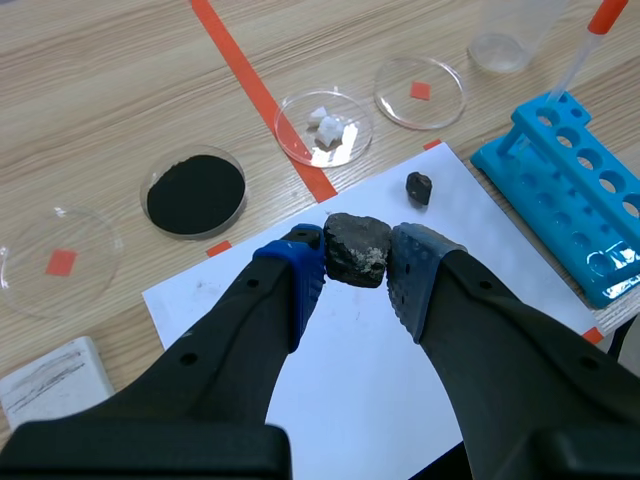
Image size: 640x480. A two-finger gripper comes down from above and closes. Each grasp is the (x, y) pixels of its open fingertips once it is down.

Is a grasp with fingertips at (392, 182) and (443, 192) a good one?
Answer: Yes

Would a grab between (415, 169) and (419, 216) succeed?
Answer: Yes

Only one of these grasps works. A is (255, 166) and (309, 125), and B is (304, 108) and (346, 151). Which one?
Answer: B

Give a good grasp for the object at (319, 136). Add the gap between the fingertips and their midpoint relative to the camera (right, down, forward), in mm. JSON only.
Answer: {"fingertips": [[306, 144], [342, 116]], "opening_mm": 48, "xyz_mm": [1, -110, 370]}

